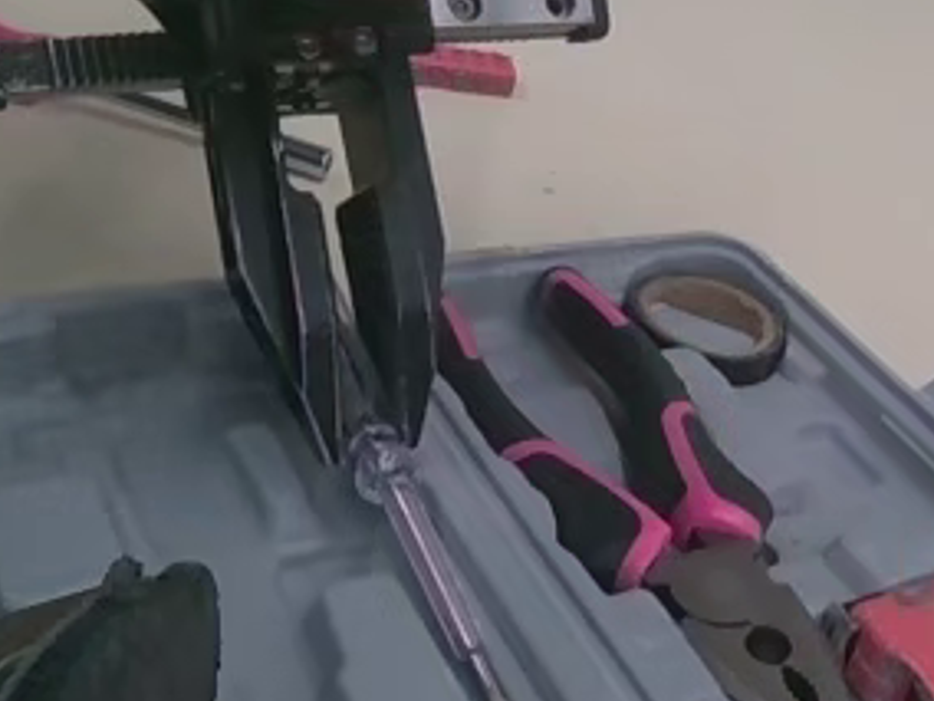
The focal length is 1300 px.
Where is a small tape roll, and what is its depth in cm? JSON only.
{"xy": [718, 297], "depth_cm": 35.2}
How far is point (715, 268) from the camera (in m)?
0.36
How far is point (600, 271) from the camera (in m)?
0.34
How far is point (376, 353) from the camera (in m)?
0.26
